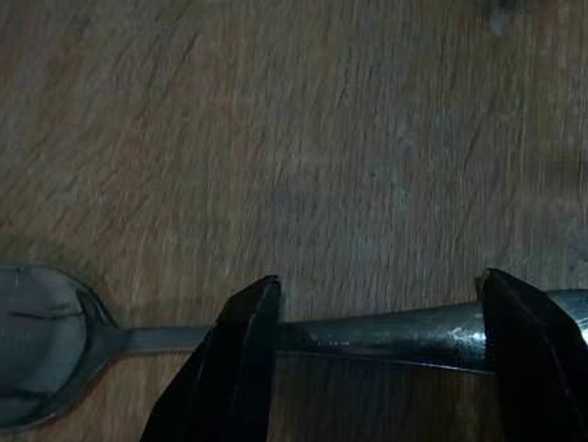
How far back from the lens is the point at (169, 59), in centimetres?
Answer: about 15.4 centimetres
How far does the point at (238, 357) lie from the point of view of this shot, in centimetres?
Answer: about 8.4 centimetres
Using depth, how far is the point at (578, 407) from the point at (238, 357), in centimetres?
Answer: about 4.9 centimetres
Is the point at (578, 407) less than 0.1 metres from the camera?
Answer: yes
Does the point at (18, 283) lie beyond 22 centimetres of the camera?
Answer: no
